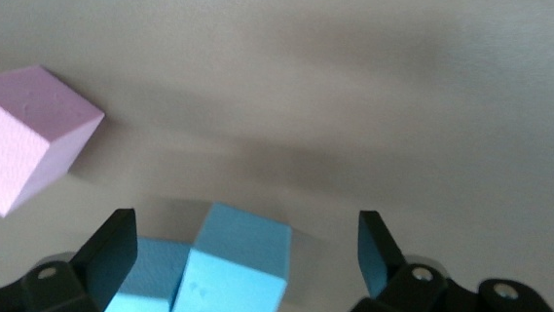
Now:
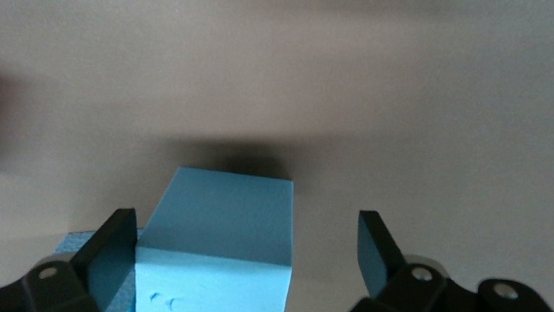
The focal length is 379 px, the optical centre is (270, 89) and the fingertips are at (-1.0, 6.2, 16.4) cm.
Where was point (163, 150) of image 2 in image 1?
[206, 186]
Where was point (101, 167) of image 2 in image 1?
[160, 191]
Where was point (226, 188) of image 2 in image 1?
[247, 220]
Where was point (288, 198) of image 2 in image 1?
[286, 236]
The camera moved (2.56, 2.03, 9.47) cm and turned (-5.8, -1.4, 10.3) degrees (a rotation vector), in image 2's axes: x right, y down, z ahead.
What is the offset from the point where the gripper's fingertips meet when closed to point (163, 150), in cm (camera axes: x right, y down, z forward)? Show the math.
In image 1: (206, 186)
Lens distortion: small
With the camera's turn undone = (206, 186) rotated by (5.8, 1.4, -10.3) degrees = (231, 155)
Disparity in x = 231 - 163 = 68 px
Pixels from centre = 231 - 270 = -39 px
Depth = (focal length × move right - pixels from centre × move ahead) / disparity = (379 × 2.56 - (-39) × 9.47) / 68 = (970.24 - (-369.33)) / 68 = 1339.57 / 68 = 19.7 cm
Right of the camera = (x - centre x) × depth / focal length = (163 - 270) × 19.7 / 379 = -5.6 cm
Down from the camera = (y - centre y) × depth / focal length = (150 - 89) × 19.7 / 379 = 3.2 cm
From the fingertips = (right, down, depth) - fingertips = (-5.6, 3.2, 19.7) - (-1.0, 6.2, 16.4) = (-4.6, -3.0, 3.3) cm
Between the fingers? no
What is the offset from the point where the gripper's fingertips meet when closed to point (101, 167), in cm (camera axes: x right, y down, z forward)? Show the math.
In image 1: (160, 191)
Lens distortion: small
With the camera's turn undone = (160, 191) rotated by (5.8, 1.4, -10.3) degrees = (188, 167)
Disparity in x = 188 - 101 = 87 px
Pixels from centre = 188 - 270 = -82 px
Depth = (focal length × move right - pixels from centre × move ahead) / disparity = (379 × 2.56 - (-82) × 9.47) / 87 = (970.24 - (-776.54)) / 87 = 1746.78 / 87 = 20.1 cm
Right of the camera ≈ -9.1 cm
Down from the camera ≈ 4.2 cm
From the fingertips = (right, down, depth) - fingertips = (-9.1, 4.2, 20.1) - (-1.0, 6.2, 16.4) = (-8.1, -2.0, 3.7) cm
Between the fingers? no
